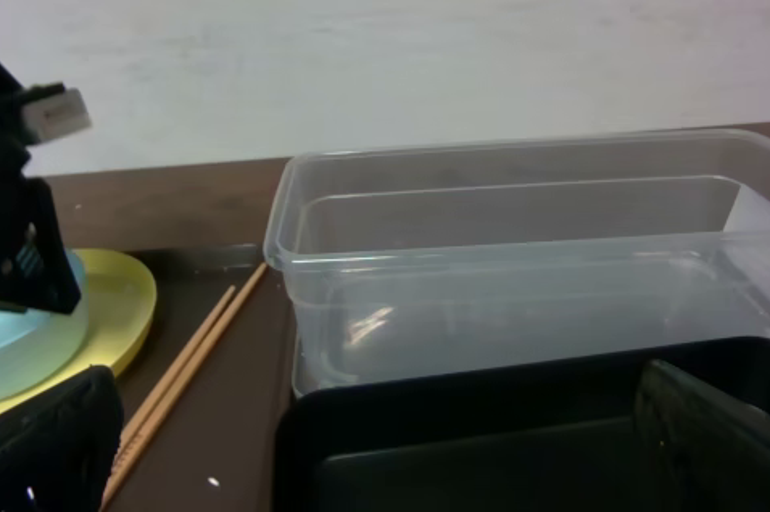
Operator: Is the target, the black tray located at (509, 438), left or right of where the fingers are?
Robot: right
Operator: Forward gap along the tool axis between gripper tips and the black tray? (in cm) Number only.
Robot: 12.5
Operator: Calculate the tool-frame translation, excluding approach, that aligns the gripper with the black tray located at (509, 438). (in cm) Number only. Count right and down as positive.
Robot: (7.2, 14.1)
